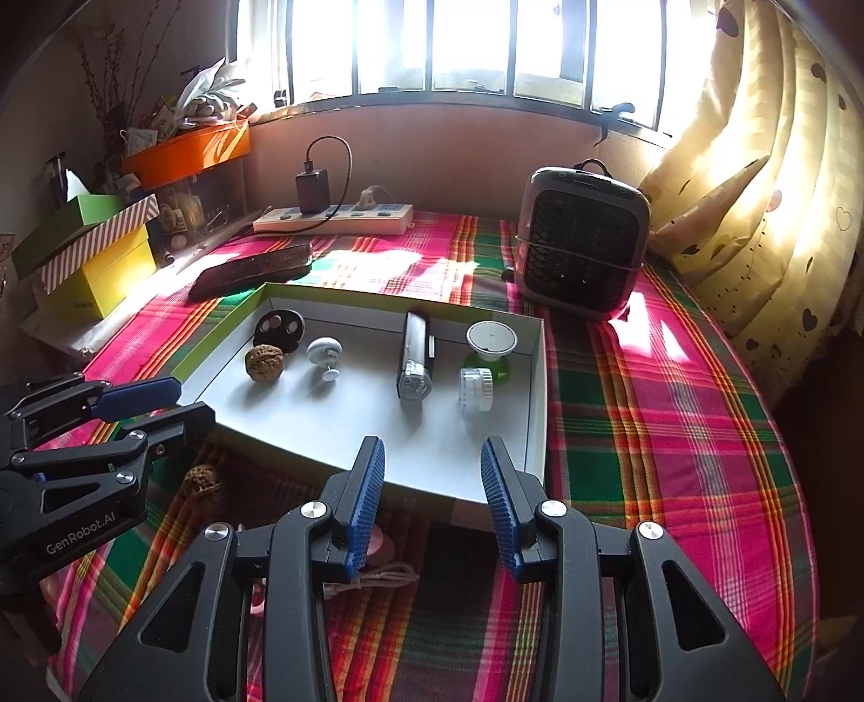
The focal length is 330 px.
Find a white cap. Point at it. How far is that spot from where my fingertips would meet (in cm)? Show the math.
Where the fingertips would meet: at (432, 454), depth ≈ 12.9 cm
White cap: at (475, 381), depth ≈ 19.8 cm
Forward = object depth - fingertip depth = 19.8 - 12.9 = 6.9 cm
Right of the fingertips ≈ 2.6 cm
Down from the fingertips ≈ -2.5 cm
Straight-line distance = √(forward² + right² + down²) = √(6.9² + 2.6² + (-2.5)²) = 7.8 cm
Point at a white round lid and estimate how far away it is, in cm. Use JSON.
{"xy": [493, 339], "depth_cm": 21.5}
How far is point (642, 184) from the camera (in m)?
0.399
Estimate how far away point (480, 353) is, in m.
0.210
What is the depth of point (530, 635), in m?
0.112
